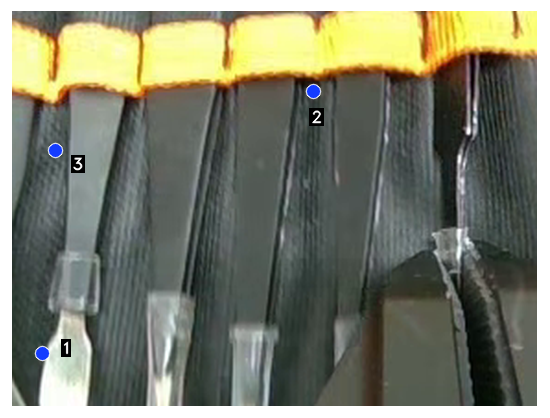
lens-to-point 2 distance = 110 mm
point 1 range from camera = 104 mm
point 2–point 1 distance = 53 mm
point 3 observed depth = 112 mm
